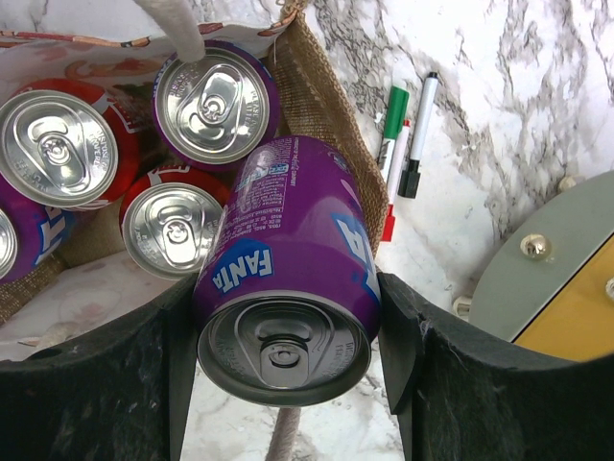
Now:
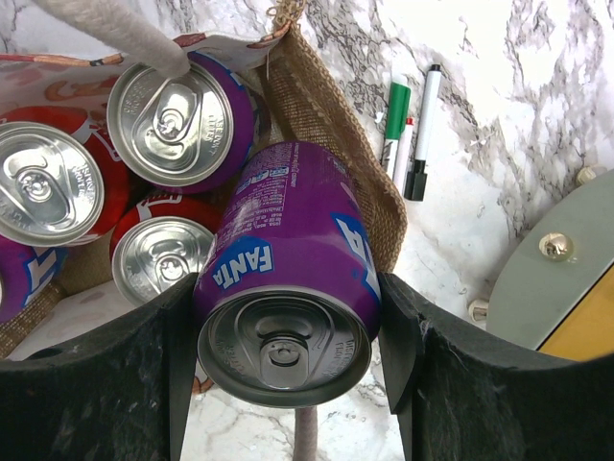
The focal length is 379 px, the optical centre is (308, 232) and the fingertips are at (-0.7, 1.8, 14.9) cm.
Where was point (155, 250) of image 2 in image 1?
[163, 214]
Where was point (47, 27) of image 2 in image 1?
[76, 13]
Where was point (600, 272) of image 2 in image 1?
[573, 270]
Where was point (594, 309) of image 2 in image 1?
[567, 304]
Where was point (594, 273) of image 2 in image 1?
[568, 271]
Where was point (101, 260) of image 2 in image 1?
[103, 235]
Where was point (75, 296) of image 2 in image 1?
[77, 267]
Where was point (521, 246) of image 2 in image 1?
[504, 246]
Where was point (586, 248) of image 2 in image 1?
[563, 249]
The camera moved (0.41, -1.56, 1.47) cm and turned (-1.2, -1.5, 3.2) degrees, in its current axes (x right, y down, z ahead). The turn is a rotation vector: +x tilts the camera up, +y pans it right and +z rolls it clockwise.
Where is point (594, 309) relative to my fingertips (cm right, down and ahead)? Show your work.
In image 1: (567, 304)
Lens distortion: small
With the camera's turn undone = (567, 304) rotated by (1.2, 1.5, -3.2) degrees = (584, 282)
Parallax in y = 282 − 309 = -27 px
Pixels from centre = 282 − 232 = 50 px
Depth = (focal length × move down − pixels from centre × move ahead) ÷ parallax = (379 × (-1.56) − 50 × 1.47) ÷ (-27) = (-591.24 − 73.5) ÷ (-27) = -664.74 ÷ (-27) = 24.6 cm
Right of the camera ≈ 18.8 cm
Down from the camera ≈ 5.1 cm
Offset = (right, down, depth) − fingertips = (18.8, 5.1, 24.6) − (-0.7, 1.8, 14.9) = (19.5, 3.3, 9.7) cm
Between the fingers? no
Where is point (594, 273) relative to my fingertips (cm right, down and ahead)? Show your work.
In image 1: (568, 271)
Lens distortion: small
With the camera's turn undone = (568, 271) rotated by (1.2, 1.5, -3.2) degrees = (584, 249)
Parallax in y = 249 − 273 = -24 px
Pixels from centre = 249 − 232 = 17 px
Depth = (focal length × move down − pixels from centre × move ahead) ÷ parallax = (379 × (-1.56) − 17 × 1.47) ÷ (-24) = (-591.24 − 24.99) ÷ (-24) = -616.23 ÷ (-24) = 25.7 cm
Right of the camera ≈ 19.7 cm
Down from the camera ≈ 2.8 cm
Offset = (right, down, depth) − fingertips = (19.7, 2.8, 25.7) − (-0.7, 1.8, 14.9) = (20.4, 1.0, 10.8) cm
Between the fingers? no
